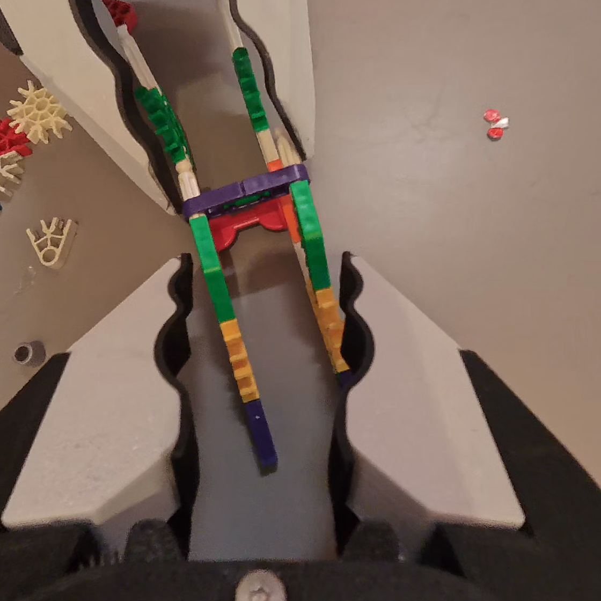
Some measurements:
Query: Give me the depth of the point at (367, 291). In mm, please.
Result: 114 millimetres
Query: Measure how far the point at (504, 177) and the point at (222, 62) are from each other. In mm, please.
Result: 144 millimetres
Query: I'd like the distance from the camera to the point at (348, 135). In mm, please.
Result: 198 millimetres
